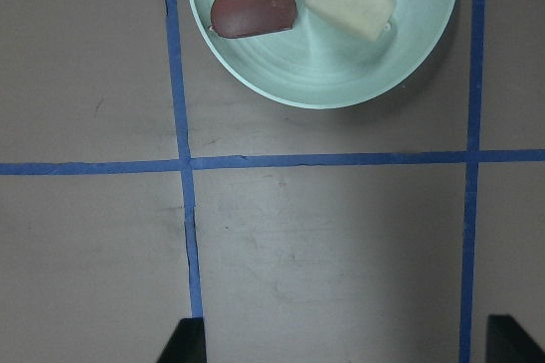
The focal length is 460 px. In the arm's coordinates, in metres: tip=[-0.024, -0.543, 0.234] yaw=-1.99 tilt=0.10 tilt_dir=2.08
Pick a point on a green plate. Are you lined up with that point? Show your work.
Green plate: pixel (311, 66)
Spot straight below the gripper: (337, 179)
Gap right in the image ≈ -0.020 m
Gap up in the image ≈ 0.095 m
Image right, in the arm's axes = (cos(yaw), sin(yaw)) = (cos(-1.99), sin(-1.99)) = (-0.407, -0.913)
Image up, in the arm's axes = (-sin(yaw), cos(yaw)) = (0.913, -0.407)
Move = gap right × image right + gap up × image up = -0.020 × (-0.407, -0.913) + 0.095 × (0.913, -0.407) = (0.095, -0.020) m
New position = tip + move = (-0.024, -0.543) + (0.095, -0.020) = (0.071, -0.563) m
Distance to move = √(0.095² + (-0.020)²) = 0.097 m
Lined up (within 0.02 m)? 0.097 ≥ 0.02, so no
